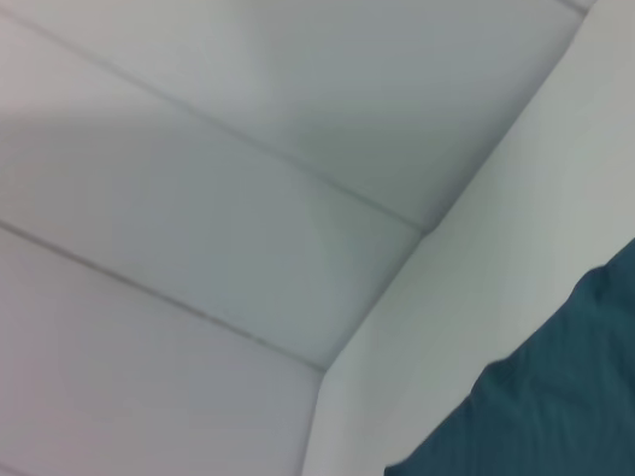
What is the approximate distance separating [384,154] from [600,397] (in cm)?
60.1

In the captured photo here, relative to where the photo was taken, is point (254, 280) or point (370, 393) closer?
point (370, 393)

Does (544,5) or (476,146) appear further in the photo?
(476,146)

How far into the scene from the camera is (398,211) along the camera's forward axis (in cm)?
111.6

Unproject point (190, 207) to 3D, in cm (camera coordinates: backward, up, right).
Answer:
(-119.7, 4.9, -20.5)

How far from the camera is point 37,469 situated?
104.5cm

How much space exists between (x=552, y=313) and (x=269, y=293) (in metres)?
0.70

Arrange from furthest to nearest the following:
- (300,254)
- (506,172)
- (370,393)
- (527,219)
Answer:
(300,254) → (370,393) → (506,172) → (527,219)

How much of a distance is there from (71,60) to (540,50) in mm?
655

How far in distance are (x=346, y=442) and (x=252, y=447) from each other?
0.710ft

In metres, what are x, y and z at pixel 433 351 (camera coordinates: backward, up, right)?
(-0.884, -0.138, 0.141)

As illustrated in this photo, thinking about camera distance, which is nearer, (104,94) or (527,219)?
(527,219)

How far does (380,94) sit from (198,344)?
1.850ft

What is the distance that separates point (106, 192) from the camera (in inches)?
47.73

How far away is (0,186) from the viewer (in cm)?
124.4

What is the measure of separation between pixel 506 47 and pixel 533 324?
419 millimetres

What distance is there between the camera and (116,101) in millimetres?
1104

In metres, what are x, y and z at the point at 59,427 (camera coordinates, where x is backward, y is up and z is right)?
(-1.096, -0.277, -0.376)

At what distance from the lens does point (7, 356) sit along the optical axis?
1.13 meters

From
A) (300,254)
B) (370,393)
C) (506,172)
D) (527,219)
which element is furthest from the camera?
(300,254)

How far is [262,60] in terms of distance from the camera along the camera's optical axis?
3.321 ft

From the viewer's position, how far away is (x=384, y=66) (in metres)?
0.98

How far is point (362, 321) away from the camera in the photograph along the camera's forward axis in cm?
126.9
